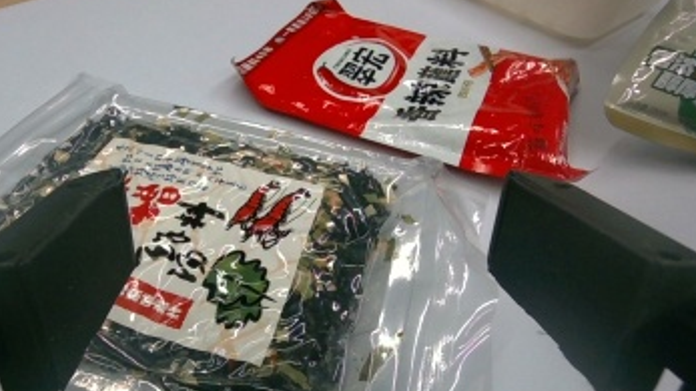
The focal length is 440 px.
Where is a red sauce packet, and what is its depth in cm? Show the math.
Position in the image: (460, 103)
Endpoints: (261, 48), (566, 127)
Apparent span = √((566 − 261)² + (127 − 48)²) = 315 px
Real span ≈ 20.6 cm
Distance = focal length × real span / apparent span = 440 × 20.6 / 315 = 28.8 cm
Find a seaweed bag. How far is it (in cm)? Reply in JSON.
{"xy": [364, 347], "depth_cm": 16.9}
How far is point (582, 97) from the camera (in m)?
0.304
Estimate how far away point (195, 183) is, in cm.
21.8
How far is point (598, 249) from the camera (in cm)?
7.0
